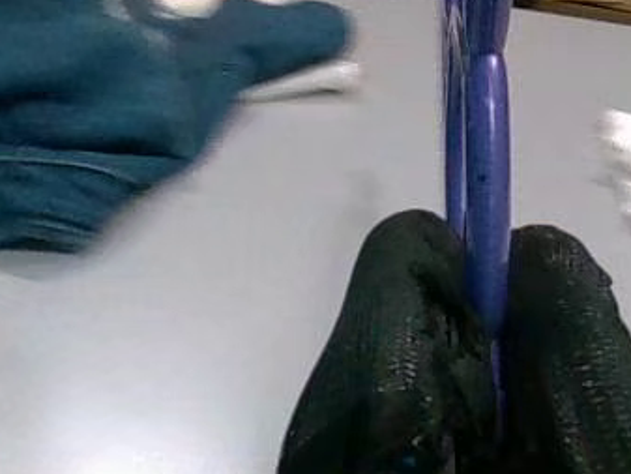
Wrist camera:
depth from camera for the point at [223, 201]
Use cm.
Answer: 38.6 cm
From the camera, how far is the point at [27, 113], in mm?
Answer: 390 mm
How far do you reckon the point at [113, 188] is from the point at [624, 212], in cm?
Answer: 25.8 cm
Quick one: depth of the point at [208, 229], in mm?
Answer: 365 mm
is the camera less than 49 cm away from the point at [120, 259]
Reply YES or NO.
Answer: YES
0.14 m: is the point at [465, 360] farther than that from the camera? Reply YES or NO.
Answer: NO
